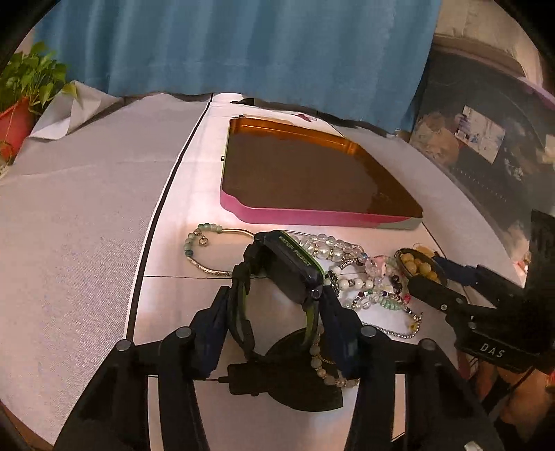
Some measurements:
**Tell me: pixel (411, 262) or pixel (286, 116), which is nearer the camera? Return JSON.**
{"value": "pixel (411, 262)"}

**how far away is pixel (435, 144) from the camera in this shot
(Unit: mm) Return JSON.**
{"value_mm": 503}

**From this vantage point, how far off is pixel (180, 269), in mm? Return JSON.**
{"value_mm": 134}

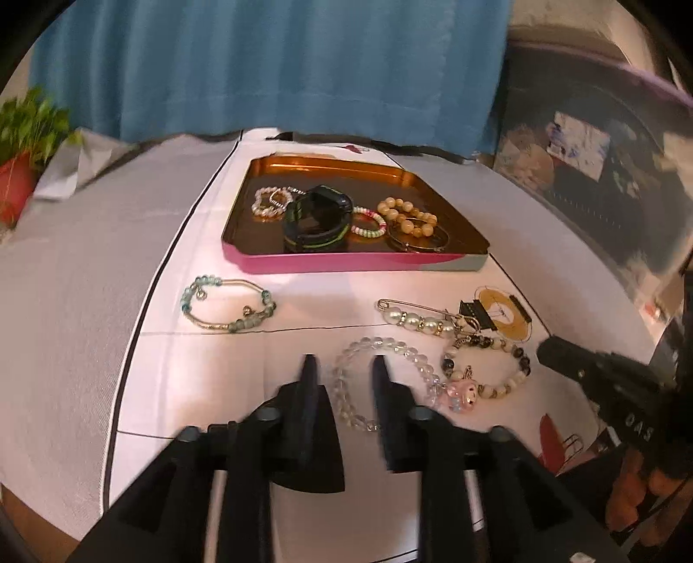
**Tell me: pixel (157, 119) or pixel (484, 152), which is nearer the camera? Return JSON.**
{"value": "pixel (157, 119)"}

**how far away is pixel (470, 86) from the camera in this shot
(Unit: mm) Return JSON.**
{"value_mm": 441}

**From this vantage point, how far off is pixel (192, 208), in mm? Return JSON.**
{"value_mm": 253}

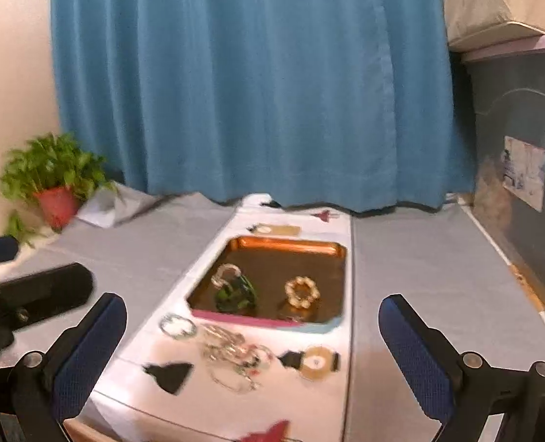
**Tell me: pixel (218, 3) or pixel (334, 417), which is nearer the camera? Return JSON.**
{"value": "pixel (334, 417)"}

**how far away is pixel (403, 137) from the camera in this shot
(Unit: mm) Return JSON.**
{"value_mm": 674}

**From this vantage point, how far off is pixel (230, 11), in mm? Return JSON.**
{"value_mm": 662}

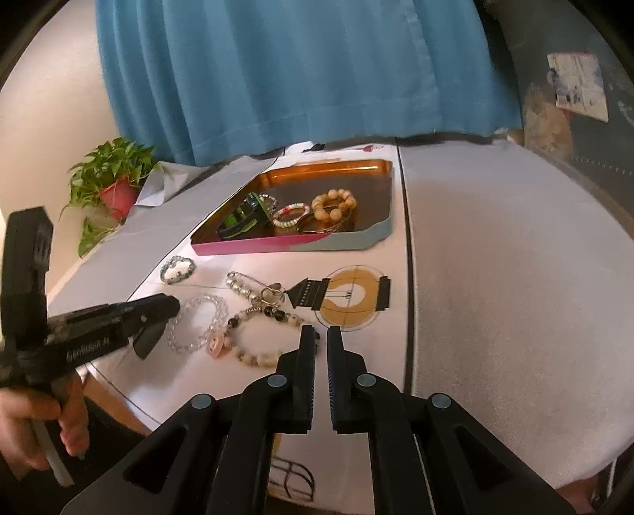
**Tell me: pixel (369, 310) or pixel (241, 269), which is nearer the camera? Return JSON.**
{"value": "pixel (369, 310)"}

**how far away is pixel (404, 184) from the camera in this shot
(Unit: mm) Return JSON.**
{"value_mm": 311}

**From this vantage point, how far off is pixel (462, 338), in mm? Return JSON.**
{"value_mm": 124}

